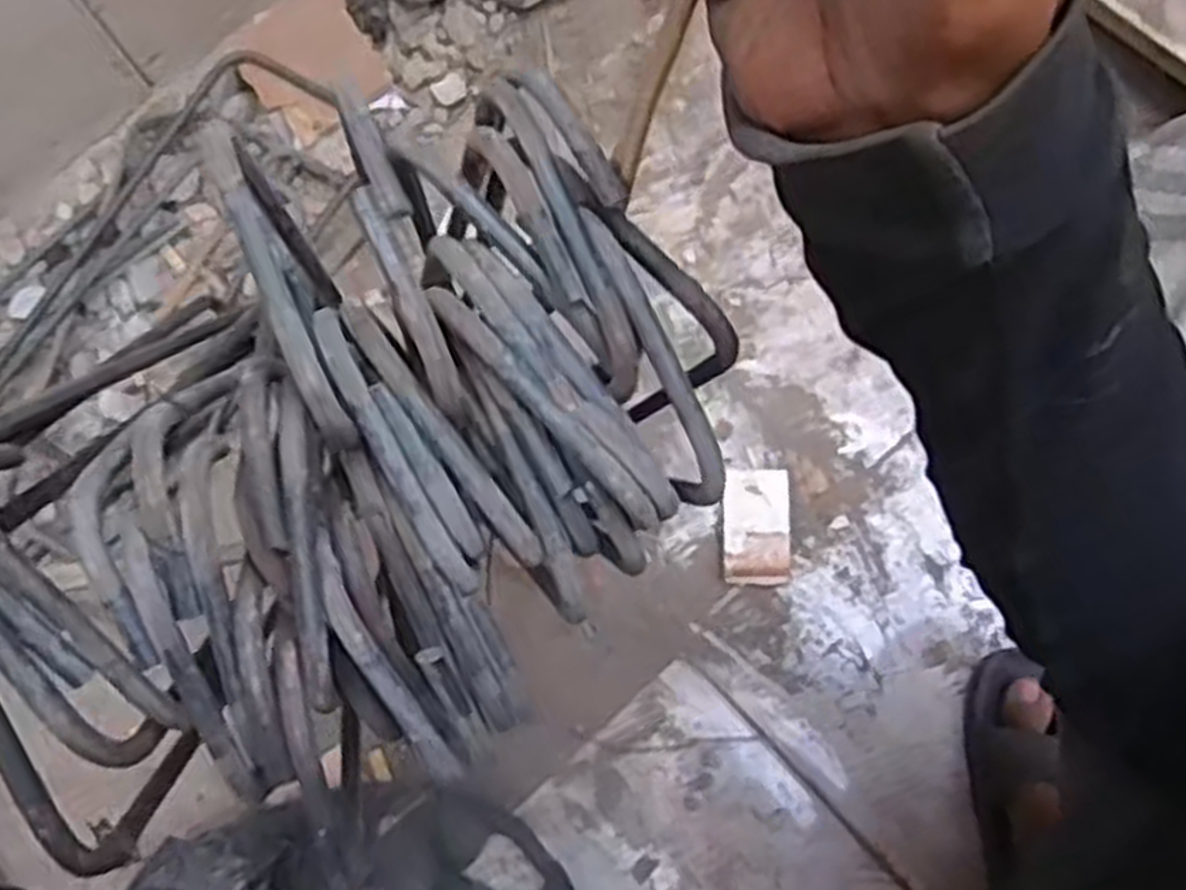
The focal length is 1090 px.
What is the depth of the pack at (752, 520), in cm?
78.9
